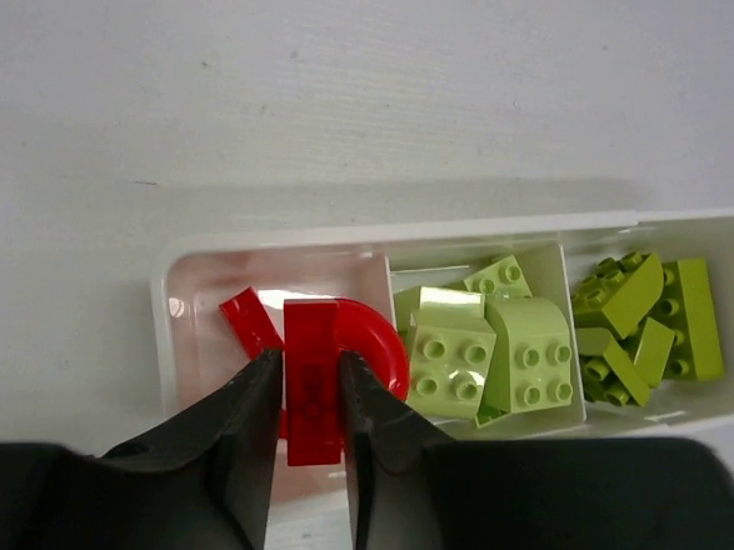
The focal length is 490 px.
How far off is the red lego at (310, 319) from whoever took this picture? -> 0.141 metres.
